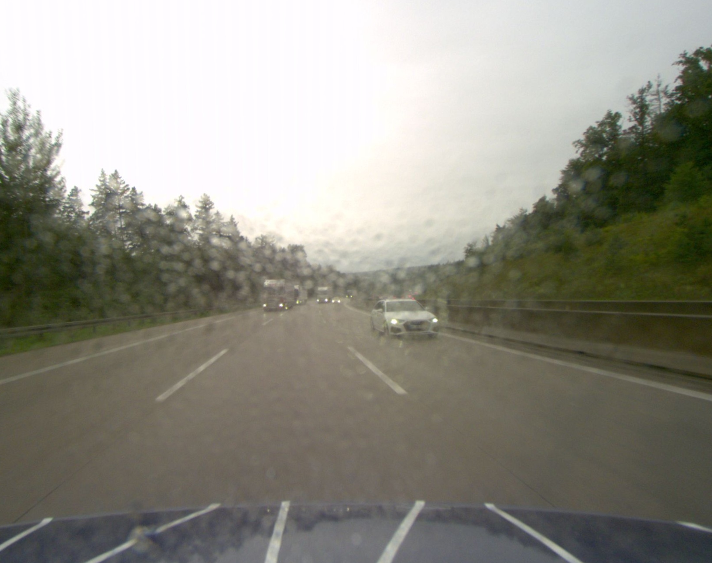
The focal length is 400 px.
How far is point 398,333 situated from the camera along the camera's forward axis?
18.4 m

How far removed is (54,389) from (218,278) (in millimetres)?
52992

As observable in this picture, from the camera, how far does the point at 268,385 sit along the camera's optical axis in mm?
7295

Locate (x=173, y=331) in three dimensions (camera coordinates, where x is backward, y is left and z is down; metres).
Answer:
(-19.76, 9.91, 2.68)

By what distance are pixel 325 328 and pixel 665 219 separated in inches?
2038

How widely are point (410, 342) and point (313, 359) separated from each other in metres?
5.09

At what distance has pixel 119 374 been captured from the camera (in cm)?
838

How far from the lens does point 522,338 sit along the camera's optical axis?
42.4 ft

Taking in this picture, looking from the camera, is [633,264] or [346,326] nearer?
[346,326]

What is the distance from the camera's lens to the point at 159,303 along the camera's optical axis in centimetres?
3323

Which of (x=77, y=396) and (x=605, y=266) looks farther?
(x=605, y=266)

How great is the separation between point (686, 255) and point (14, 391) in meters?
47.7

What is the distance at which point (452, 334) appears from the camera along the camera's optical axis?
57.9 ft

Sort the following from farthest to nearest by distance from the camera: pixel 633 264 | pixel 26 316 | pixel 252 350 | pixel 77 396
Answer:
1. pixel 633 264
2. pixel 26 316
3. pixel 252 350
4. pixel 77 396

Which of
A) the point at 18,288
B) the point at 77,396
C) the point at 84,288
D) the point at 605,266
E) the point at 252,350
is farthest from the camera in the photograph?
the point at 605,266

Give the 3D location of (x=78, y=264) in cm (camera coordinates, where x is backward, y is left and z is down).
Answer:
(-2748, 2161, -134)

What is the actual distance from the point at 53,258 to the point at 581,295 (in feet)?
163

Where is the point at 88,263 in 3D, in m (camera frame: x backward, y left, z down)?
(-27.56, 20.81, -1.43)

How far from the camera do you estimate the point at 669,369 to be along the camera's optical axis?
829 cm

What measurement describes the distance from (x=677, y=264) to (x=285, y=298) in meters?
37.3

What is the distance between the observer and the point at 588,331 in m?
10.3

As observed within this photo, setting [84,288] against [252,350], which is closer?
[252,350]

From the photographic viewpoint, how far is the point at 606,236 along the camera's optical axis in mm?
61606
